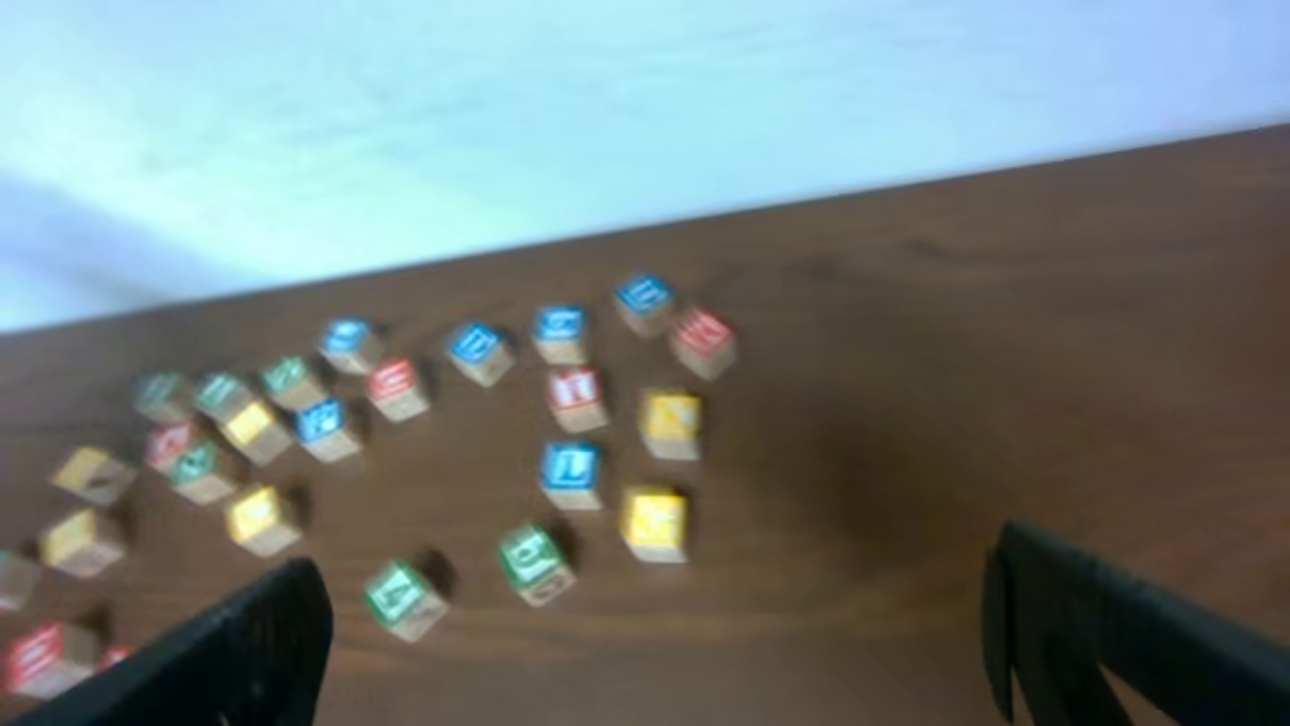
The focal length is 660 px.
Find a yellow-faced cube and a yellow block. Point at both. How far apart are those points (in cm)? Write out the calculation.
Yellow-faced cube: pixel (656, 505), depth ≈ 39.0 cm
Yellow block: pixel (674, 406), depth ≈ 42.9 cm
Gap across the image ≈ 5.8 cm
Depth gap = 42.9 − 39.0 = 3.9 cm
Total distance = √(gap across the image² + depth gap²) = √(5.8² + 3.9²) = 7.0 cm
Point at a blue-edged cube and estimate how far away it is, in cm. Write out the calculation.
Pixel: (480, 355)
Opposite edges: (458, 330), (502, 374)
Span in pixels = √((502 − 458)² + (374 − 330)²) = 62 px
Real span ≈ 4.9 cm
Distance = focal length × real span / span in pixels = 660 × 4.9 / 62 = 52.2 cm
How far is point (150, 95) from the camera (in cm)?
47.5
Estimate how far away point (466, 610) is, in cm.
40.4
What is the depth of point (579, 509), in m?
0.433
